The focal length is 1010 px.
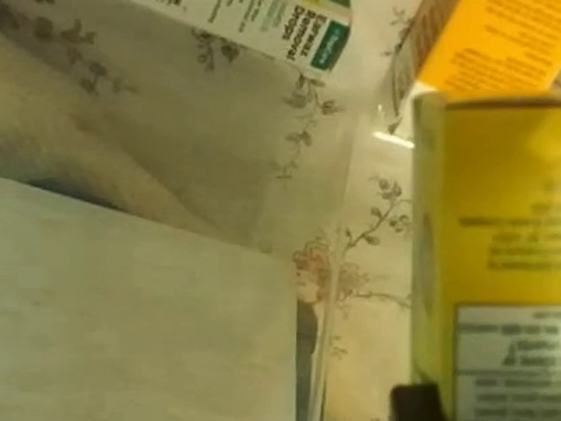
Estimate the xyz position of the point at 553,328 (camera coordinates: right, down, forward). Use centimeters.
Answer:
(4.2, 1.8, 15.2)

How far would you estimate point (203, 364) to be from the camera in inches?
12.40

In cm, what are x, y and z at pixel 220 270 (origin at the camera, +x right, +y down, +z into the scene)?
(-2.0, 2.1, 34.6)

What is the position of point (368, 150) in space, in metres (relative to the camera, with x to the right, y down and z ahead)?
(0.040, -0.027, 0.458)

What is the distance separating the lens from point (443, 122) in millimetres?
148

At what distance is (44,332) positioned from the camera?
0.302 m

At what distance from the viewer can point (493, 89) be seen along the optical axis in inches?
15.59

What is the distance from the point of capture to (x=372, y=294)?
50.2 cm

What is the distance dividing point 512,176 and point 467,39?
0.808ft

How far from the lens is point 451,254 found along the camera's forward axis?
0.495ft

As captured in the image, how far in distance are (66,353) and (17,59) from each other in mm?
151

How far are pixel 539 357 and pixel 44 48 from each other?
325 mm

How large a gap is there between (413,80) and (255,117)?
0.267ft

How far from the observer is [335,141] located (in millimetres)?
456

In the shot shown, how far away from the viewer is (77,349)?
0.302m

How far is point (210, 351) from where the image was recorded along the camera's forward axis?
31.9cm
